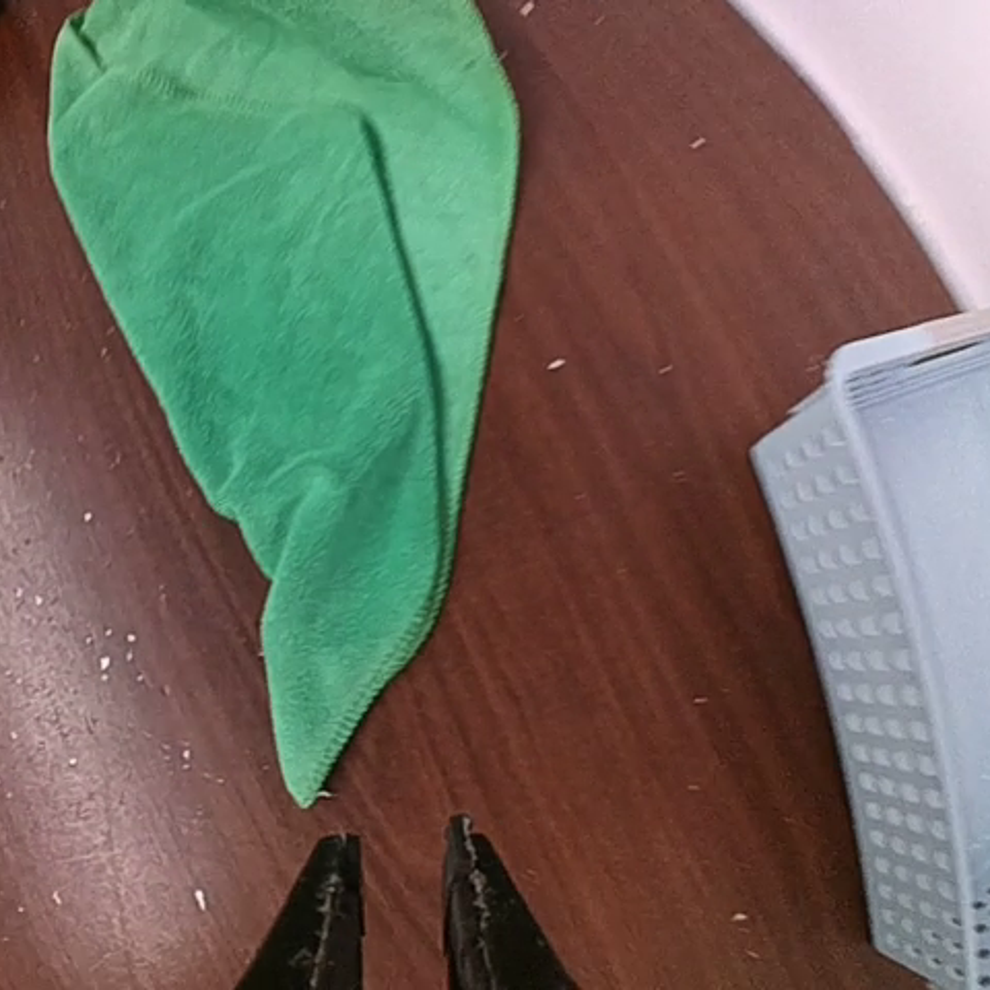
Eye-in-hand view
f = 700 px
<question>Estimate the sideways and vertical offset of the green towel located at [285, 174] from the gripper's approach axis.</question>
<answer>left: 5.6 cm, up: 10.2 cm</answer>
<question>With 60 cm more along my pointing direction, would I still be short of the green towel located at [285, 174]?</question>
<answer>no</answer>
